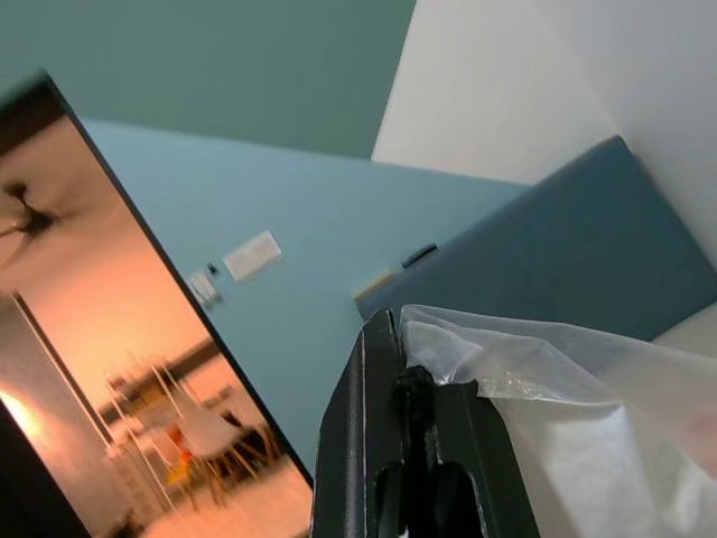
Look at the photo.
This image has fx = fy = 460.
(1) When you look at this picture and think about how far things are from the camera, which would you say is nearer, pixel [549, 387] or pixel [668, 234]?
Solution: pixel [549, 387]
(2) What distance is there between pixel [549, 387] and pixel [622, 156]?
Solution: 1002 mm
(3) Looking at this photo, would you say pixel [376, 343] is nearer to the camera than pixel [657, 137]? Write 1 for yes and 0 for no.
Solution: 1
(4) What's the 3D distance pixel [657, 137] to pixel [606, 428]?
Solution: 980 mm
